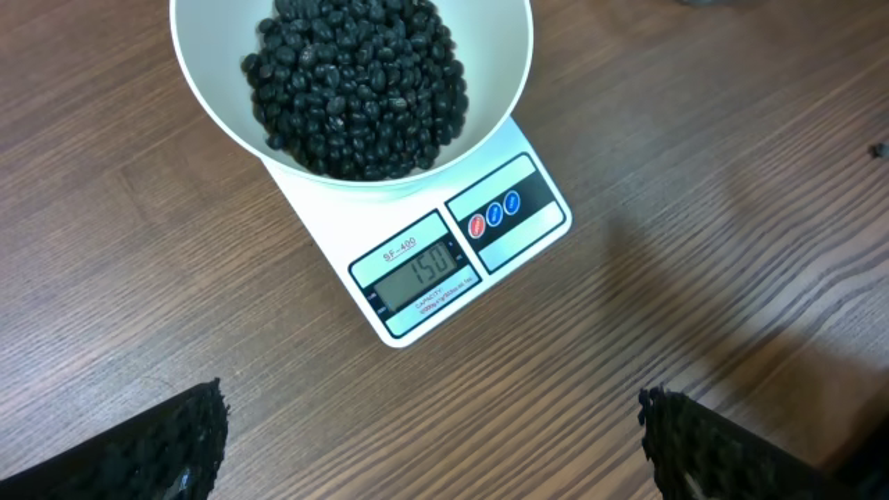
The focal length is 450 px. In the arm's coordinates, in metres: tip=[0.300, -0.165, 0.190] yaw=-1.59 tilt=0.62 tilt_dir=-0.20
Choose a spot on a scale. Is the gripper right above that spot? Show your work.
Scale: pixel (421, 249)
Spot straight below the gripper: (405, 349)
Offset right in the image ~ 0.009 m
Offset up in the image ~ 0.062 m
Image right, in the arm's axes = (cos(yaw), sin(yaw)) = (cos(-1.59), sin(-1.59)) = (-0.019, -1.000)
Image up, in the arm's axes = (-sin(yaw), cos(yaw)) = (1.000, -0.019)
Move = offset right * image right + offset up * image up = 0.009 * (-0.019, -1.000) + 0.062 * (1.000, -0.019) = (0.062, -0.010) m
New position = tip + move = (0.300, -0.165) + (0.062, -0.010) = (0.362, -0.175) m
Distance to move = sqrt(0.062**2 + (-0.010)**2) = 0.063 m
Lined up (within 0.02 m)? 0.063 >= 0.02, so no
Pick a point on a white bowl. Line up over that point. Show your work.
White bowl: pixel (211, 22)
Spot straight below the gripper: (405, 349)
Offset right in the image ~ -0.103 m
Offset up in the image ~ 0.163 m
Image right, in the arm's axes = (cos(yaw), sin(yaw)) = (cos(-1.59), sin(-1.59)) = (-0.019, -1.000)
Image up, in the arm's axes = (-sin(yaw), cos(yaw)) = (1.000, -0.019)
Move = offset right * image right + offset up * image up = -0.103 * (-0.019, -1.000) + 0.163 * (1.000, -0.019) = (0.165, 0.100) m
New position = tip + move = (0.300, -0.165) + (0.165, 0.100) = (0.465, -0.065) m
Distance to move = sqrt(0.165**2 + 0.100**2) = 0.193 m
Already lined up (within 0.02 m)? 0.193 >= 0.02, so no
